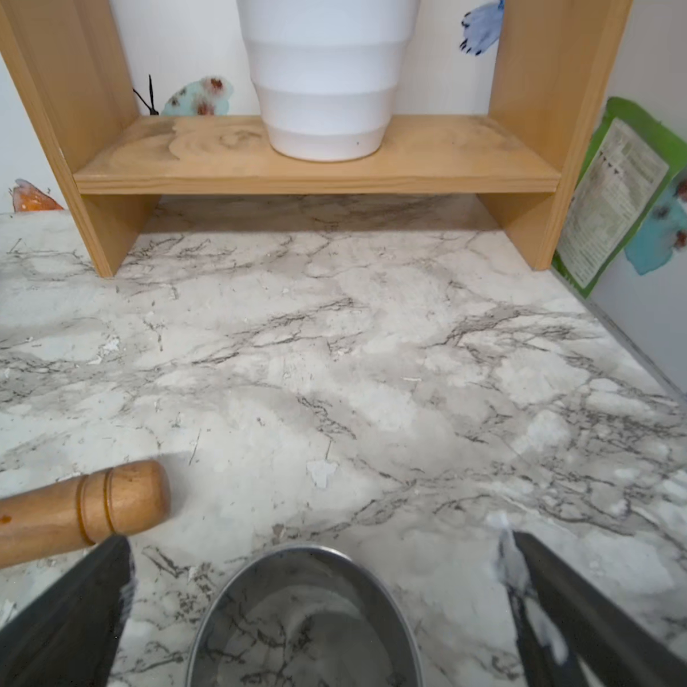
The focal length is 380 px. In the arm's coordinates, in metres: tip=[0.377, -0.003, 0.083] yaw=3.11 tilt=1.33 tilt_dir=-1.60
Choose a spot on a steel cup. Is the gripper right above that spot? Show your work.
Steel cup: at (303, 618)
Where the gripper would land: (309, 648)
Gap right in the picture ≈ -0.002 m
Gap up in the picture ≈ 0.010 m
Picture right, in the arm's axes = (cos(yaw), sin(yaw)) = (cos(3.11), sin(3.11)) = (-1.000, 0.032)
Picture up, in the arm's axes = (-sin(yaw), cos(yaw)) = (-0.032, -1.000)
Move = gap right × picture right + gap up × picture up = -0.002 × (-1.000, 0.032) + 0.010 × (-0.032, -1.000) = (0.002, -0.010) m
Target = tip + move = (0.377, -0.003) + (0.002, -0.010) = (0.379, -0.013) m
Length of the move = √(0.002² + (-0.010)²) = 0.010 m
Lined up (within 0.02 m)? 0.010 < 0.02, so yes
